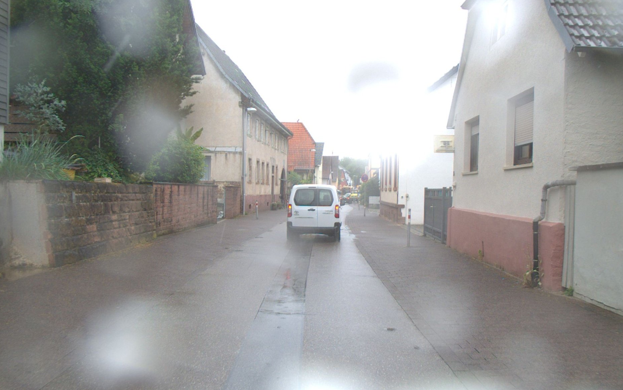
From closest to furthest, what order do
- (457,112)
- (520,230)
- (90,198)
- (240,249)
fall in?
1. (520,230)
2. (90,198)
3. (240,249)
4. (457,112)

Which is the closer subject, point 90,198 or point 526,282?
point 526,282

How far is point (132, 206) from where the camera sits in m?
13.1

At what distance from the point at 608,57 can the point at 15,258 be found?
10017mm

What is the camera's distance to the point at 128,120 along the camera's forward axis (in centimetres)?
1266

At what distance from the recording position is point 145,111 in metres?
12.9

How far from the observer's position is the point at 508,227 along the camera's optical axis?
34.3ft

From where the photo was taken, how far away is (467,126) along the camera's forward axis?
571 inches

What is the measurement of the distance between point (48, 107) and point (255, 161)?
1046 inches

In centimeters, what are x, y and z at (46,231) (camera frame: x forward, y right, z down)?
(902, -440, 58)

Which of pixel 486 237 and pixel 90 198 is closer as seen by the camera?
pixel 90 198

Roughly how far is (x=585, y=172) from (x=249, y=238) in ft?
38.6

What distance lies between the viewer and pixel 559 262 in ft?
27.0

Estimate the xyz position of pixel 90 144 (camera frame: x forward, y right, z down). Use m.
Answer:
(12.73, -5.20, -1.14)

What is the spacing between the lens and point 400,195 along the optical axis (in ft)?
89.8

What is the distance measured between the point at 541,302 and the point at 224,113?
28.3m

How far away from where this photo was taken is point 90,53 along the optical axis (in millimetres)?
12859

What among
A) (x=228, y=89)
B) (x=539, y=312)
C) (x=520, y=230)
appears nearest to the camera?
(x=539, y=312)

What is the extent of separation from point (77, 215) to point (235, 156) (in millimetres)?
23450

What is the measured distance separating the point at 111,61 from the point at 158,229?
4.60 m

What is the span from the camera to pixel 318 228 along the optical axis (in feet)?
55.8

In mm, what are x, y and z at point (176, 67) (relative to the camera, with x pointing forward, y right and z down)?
(13517, -3376, -3031)

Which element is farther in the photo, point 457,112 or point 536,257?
point 457,112
